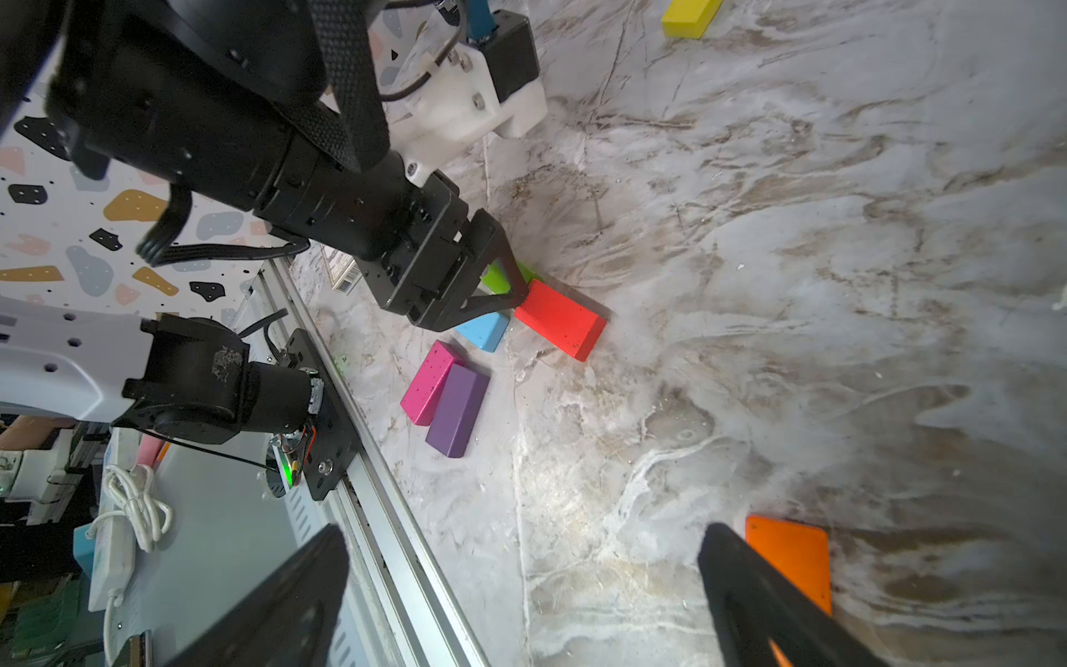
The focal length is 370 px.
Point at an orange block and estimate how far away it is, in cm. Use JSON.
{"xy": [794, 545], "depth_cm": 15.5}
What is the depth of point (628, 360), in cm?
22.9
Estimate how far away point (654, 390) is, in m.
0.216
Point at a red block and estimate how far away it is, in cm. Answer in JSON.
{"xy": [572, 327], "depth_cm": 23.9}
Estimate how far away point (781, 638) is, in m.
0.067
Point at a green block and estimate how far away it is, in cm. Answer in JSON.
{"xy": [494, 288], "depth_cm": 26.8}
